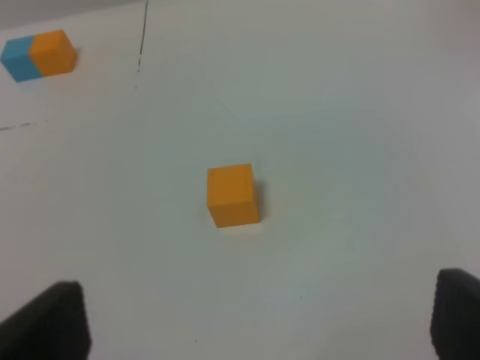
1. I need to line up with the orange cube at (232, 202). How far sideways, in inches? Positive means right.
-0.1
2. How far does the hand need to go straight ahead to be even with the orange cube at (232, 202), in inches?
7.8
